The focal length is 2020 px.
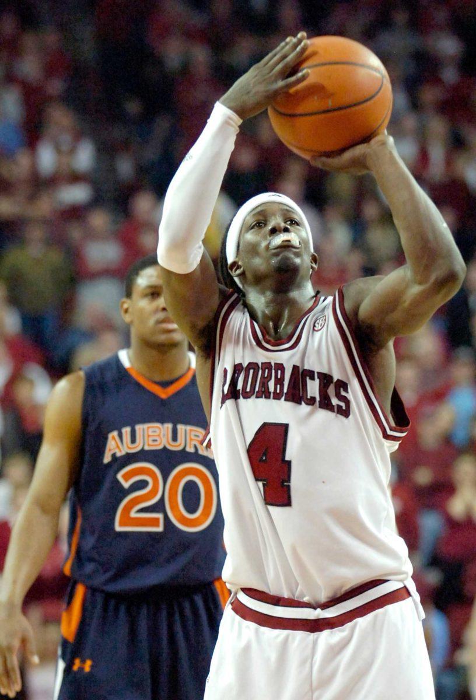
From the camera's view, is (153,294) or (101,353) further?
(101,353)

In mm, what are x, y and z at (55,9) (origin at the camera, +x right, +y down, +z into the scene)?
(-2277, -4251, 25203)

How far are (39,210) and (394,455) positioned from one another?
207 inches

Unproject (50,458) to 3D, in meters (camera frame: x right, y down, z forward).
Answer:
(-0.78, 0.45, 8.34)

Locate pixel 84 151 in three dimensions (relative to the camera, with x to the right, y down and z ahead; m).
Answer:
(-1.61, -2.08, 21.17)

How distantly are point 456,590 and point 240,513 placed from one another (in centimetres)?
849

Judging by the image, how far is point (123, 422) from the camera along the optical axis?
28.1 feet

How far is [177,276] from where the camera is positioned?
6297mm

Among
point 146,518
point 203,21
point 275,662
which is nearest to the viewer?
point 275,662

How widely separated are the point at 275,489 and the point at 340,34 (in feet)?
71.8

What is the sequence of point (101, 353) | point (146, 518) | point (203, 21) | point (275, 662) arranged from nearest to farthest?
1. point (275, 662)
2. point (146, 518)
3. point (101, 353)
4. point (203, 21)

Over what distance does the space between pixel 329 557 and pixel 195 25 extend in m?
20.5

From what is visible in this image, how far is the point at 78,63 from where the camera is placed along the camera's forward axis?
2412 centimetres

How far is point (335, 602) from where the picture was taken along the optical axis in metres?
5.89

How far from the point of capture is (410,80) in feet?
83.6

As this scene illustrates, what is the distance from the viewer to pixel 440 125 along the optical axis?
76.3ft

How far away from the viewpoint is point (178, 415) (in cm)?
869

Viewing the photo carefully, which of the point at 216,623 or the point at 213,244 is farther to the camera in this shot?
the point at 213,244

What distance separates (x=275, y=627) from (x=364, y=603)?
0.92 feet

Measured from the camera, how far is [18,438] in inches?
602

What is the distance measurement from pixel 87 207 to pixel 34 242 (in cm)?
218

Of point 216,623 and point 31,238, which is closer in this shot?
point 216,623

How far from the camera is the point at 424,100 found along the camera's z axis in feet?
80.6
